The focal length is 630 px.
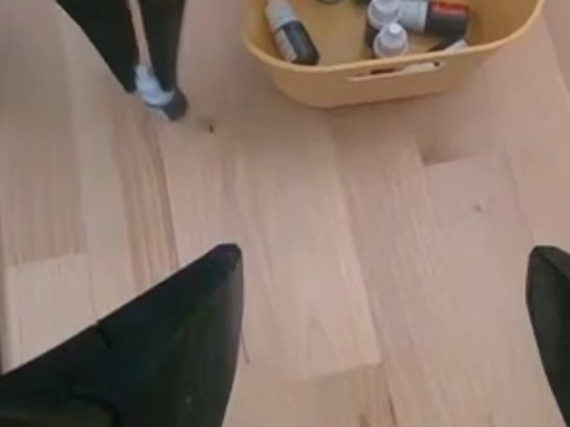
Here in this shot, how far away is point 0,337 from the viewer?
0.344 meters

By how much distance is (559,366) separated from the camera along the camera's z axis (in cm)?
9.3

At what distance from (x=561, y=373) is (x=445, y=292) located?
0.242 metres

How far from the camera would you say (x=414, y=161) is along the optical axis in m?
0.346

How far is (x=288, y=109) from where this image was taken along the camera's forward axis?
358mm

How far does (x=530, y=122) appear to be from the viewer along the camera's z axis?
1.134 feet

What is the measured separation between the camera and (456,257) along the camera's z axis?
13.12 inches

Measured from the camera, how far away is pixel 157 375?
0.067 m

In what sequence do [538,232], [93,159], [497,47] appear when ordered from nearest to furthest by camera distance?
[497,47] < [538,232] < [93,159]

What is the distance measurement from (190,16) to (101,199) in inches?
4.73

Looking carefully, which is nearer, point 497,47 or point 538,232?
point 497,47

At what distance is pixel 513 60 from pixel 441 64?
9.2 centimetres

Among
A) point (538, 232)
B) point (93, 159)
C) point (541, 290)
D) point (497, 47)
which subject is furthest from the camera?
point (93, 159)

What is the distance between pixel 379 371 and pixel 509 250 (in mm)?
95

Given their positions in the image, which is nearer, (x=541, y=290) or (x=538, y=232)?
(x=541, y=290)

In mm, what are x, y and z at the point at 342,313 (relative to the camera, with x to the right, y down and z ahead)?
(31, 52, 332)

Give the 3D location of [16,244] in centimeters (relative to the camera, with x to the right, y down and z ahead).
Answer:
(-14.4, 1.6, 35.4)

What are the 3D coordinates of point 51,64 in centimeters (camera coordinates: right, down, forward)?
(-13.6, -8.8, 37.6)

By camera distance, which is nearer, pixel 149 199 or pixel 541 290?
pixel 541 290

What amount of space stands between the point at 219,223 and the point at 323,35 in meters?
0.124

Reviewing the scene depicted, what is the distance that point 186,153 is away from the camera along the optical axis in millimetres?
357

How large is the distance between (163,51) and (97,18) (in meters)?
0.031

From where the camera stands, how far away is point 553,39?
1.167ft
